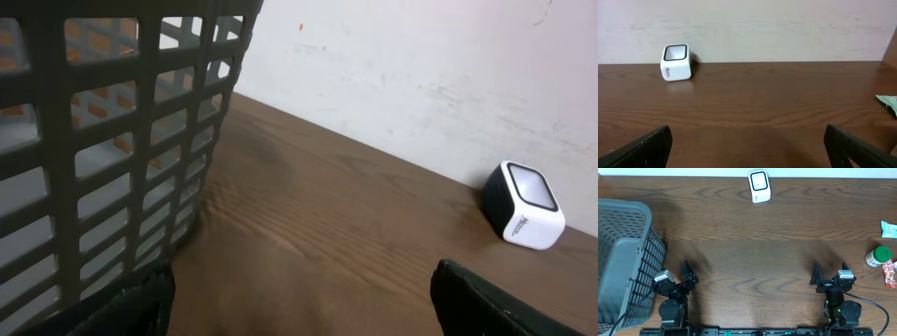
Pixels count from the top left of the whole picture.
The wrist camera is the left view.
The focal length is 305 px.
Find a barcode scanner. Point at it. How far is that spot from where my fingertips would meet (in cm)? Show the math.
Where the fingertips would meet: pixel (298, 275), depth: about 9.5 cm
Barcode scanner: pixel (525, 206), depth: about 44.5 cm
Ahead = object depth - fingertip depth = 44.5 - 9.5 = 35.0 cm
Right of the fingertips: about 33.3 cm
Down from the fingertips: about 2.2 cm
Straight-line distance = sqrt(ahead^2 + right^2 + down^2) = sqrt(35.0^2 + 33.3^2 + 2.2^2) = 48.4 cm
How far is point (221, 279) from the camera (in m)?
0.271
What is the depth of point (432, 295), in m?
0.097
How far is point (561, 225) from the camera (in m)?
0.444
